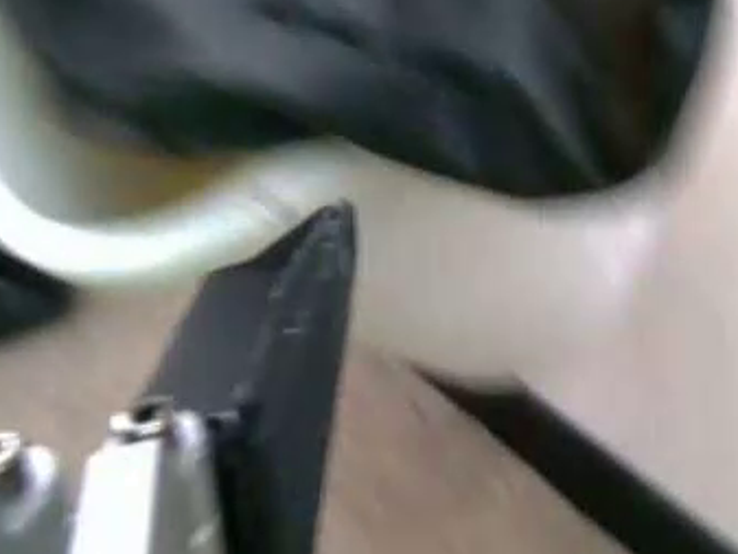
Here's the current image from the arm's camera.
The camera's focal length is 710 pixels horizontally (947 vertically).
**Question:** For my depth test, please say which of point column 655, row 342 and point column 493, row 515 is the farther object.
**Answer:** Point column 493, row 515 lies farther out.

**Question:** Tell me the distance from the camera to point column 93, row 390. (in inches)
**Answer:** Roughly 25.6 in.

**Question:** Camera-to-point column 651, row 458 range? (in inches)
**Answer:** Estimated at 20.2 in.

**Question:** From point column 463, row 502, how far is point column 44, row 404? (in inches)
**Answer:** That's roughly 14.2 in.

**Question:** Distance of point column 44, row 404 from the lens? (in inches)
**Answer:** Approximately 25.2 in.

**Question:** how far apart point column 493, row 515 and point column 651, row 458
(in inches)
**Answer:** roughly 5.8 in

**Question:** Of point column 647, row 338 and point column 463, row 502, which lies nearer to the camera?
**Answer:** It looks like point column 647, row 338 is nearer.

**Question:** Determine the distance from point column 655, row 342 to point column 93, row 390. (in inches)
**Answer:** I get 18.6 in.

